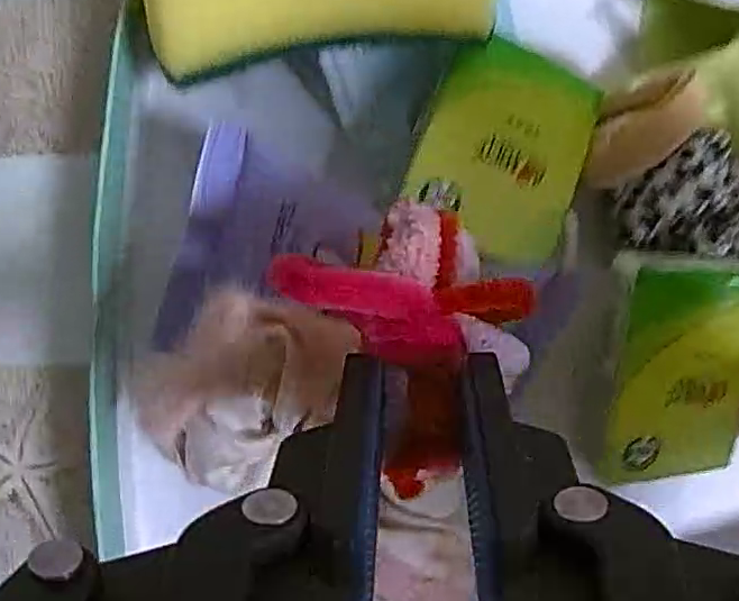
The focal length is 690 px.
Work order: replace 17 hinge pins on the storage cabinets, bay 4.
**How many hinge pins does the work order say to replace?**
17 hinge pins

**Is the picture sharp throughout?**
No, parts of it are blurred, such as the fuzzy tan item at the lower left.

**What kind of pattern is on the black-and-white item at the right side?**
It has an irregular, mottled pattern of dark and light patches.

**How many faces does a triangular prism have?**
A triangular prism has five faces.

**dist the teal-rimmed tray seen at (x=101, y=214) to the spot at (x=423, y=62), in m? Format: JSON**
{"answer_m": 0.101}

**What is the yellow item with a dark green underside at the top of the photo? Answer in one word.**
Sponge

**How far is the teal-rimmed tray seen at (x=101, y=214) from me, looking through this camera, in m? Format: JSON**
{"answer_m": 0.164}

